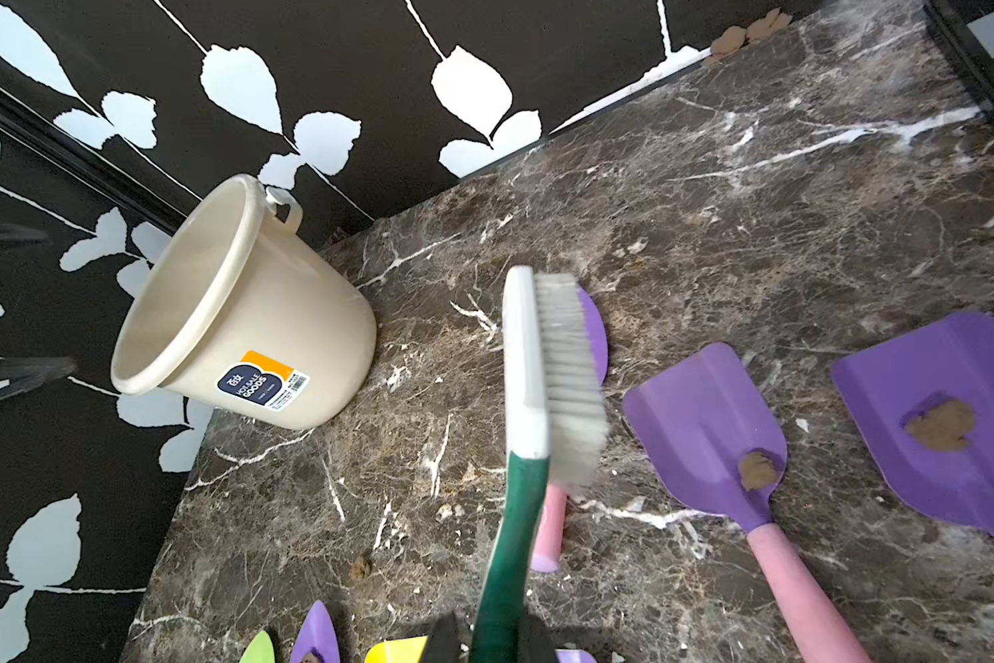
### What's the sideways correction so the jaws line up with the bucket @ 248,329 in mm? Just the number. Positive means right.
-199

### how far do I still have to push forward to be even with the bucket @ 248,329
I need it in mm. Just the number.
286

